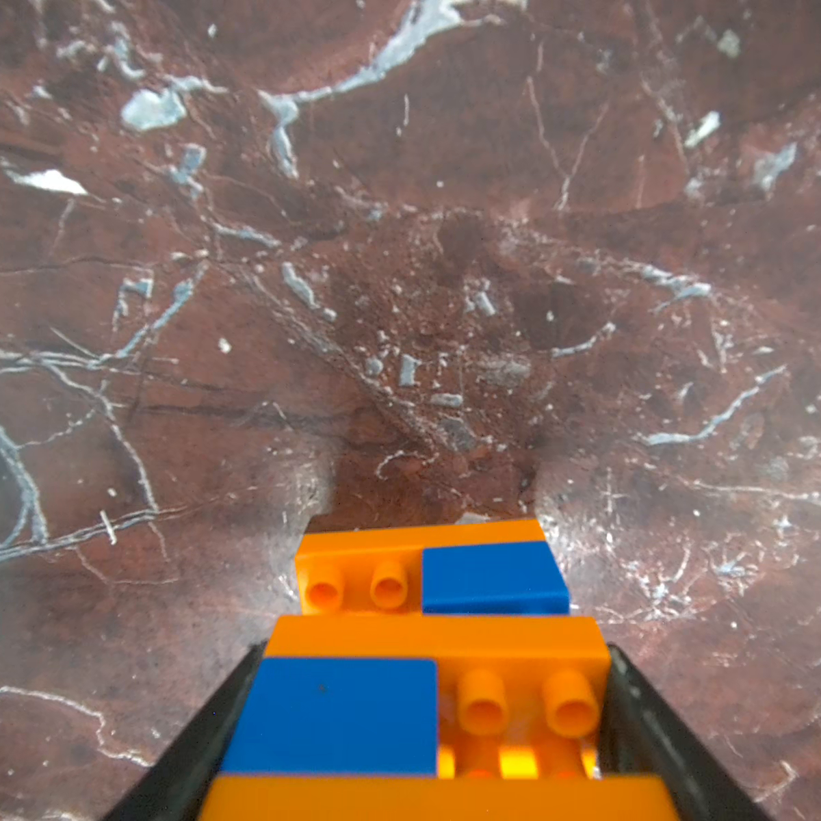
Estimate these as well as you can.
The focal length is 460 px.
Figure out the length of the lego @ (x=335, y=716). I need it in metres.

Approximately 0.032 m.

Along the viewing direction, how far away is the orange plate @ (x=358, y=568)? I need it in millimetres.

Approximately 114 mm.

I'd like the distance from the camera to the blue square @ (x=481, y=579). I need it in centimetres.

Roughly 10.5 cm.

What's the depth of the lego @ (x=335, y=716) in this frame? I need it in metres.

About 0.075 m.

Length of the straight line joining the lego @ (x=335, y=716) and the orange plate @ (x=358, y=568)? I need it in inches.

It's about 1.6 in.

